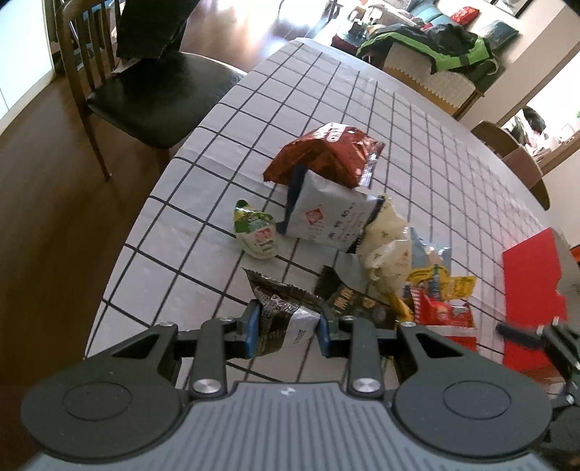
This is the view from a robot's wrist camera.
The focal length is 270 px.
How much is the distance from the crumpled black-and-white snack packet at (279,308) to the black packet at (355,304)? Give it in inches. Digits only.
3.4
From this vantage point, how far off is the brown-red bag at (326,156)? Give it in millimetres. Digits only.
210
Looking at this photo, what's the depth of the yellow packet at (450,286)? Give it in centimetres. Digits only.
24.8
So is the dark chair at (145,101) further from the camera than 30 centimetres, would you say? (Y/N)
Y
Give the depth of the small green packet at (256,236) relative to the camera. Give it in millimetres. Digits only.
210
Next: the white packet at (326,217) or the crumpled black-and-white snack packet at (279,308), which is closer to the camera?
crumpled black-and-white snack packet
